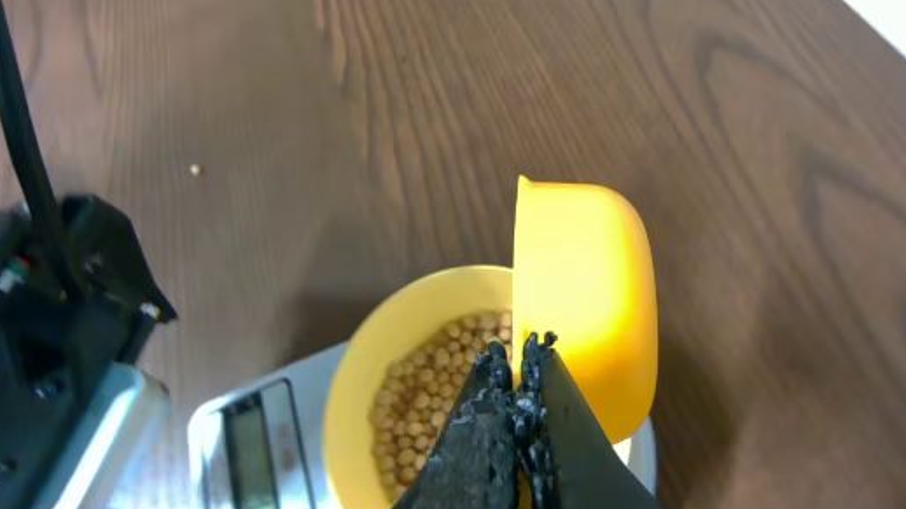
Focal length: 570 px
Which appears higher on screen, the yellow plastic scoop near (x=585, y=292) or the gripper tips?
In the image, the yellow plastic scoop near (x=585, y=292) appears higher than the gripper tips.

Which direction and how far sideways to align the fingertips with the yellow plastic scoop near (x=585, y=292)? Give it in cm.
Looks like 1.6 centimetres right.

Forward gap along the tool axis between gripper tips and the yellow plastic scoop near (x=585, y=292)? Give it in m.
About 0.019 metres along the axis.

